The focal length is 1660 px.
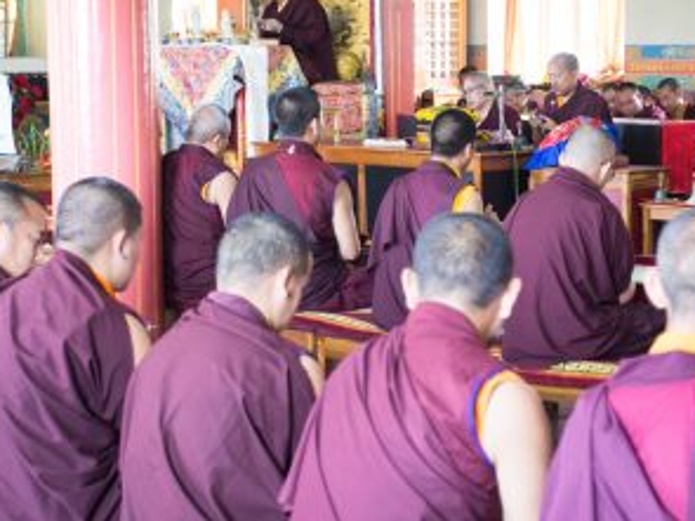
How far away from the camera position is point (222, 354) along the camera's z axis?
3.33 m

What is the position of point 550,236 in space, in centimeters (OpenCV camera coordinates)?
(73, -8, 592)

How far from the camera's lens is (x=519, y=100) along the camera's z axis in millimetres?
10904

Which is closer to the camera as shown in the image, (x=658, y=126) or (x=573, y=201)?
(x=573, y=201)

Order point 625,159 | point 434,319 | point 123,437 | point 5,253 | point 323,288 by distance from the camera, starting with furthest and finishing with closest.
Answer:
1. point 625,159
2. point 323,288
3. point 5,253
4. point 123,437
5. point 434,319

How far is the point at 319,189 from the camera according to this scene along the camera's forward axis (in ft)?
23.3

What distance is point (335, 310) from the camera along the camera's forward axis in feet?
23.6

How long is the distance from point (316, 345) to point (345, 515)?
3.81 meters

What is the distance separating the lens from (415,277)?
10.1ft

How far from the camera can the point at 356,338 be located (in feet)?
21.8

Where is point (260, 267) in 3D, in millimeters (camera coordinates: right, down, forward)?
(-175, 14, 3359)

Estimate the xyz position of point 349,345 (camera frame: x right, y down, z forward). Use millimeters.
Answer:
(11, 341, 6666)

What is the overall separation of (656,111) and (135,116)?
5.09 m

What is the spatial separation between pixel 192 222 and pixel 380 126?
4.18 m

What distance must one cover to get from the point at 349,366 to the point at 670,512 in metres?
0.75

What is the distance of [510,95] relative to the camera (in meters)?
11.0

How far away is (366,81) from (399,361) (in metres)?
8.92

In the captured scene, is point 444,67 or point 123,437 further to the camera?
point 444,67

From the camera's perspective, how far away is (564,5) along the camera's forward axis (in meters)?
17.0

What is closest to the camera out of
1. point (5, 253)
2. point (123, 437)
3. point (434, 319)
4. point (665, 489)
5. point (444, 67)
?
point (665, 489)

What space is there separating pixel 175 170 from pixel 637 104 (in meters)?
4.65

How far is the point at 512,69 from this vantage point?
1731 cm

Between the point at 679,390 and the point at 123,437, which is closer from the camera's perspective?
the point at 679,390
